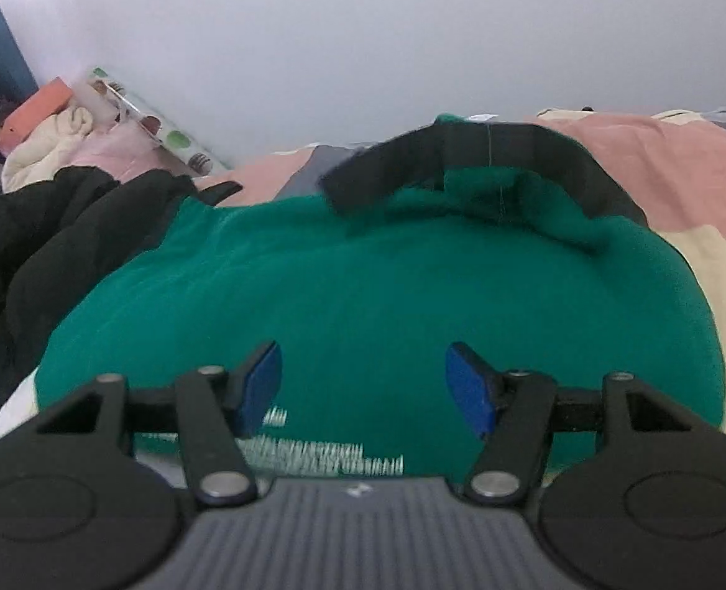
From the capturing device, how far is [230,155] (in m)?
1.689

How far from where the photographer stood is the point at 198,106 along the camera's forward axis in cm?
155.5

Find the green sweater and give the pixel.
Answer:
(386, 292)

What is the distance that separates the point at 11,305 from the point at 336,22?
3.919ft

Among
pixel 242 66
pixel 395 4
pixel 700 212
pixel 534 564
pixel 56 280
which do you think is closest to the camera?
pixel 534 564

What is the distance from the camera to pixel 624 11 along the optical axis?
0.934m

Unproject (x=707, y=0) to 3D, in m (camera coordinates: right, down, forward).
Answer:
(0.966, -0.782, 0.805)

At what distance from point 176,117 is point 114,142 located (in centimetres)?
29.6

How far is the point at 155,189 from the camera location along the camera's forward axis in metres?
0.523

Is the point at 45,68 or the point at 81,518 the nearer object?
the point at 81,518

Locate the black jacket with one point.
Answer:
[13,255]

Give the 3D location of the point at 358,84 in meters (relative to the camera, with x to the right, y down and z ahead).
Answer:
(-0.015, -0.661, 1.348)

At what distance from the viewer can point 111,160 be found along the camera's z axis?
55.01 inches

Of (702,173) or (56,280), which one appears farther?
(56,280)

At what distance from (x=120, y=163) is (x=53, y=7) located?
85.8 centimetres

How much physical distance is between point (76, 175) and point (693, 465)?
882 mm

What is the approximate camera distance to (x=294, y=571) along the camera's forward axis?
4.5cm

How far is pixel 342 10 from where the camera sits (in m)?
1.181

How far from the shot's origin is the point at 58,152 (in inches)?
54.03
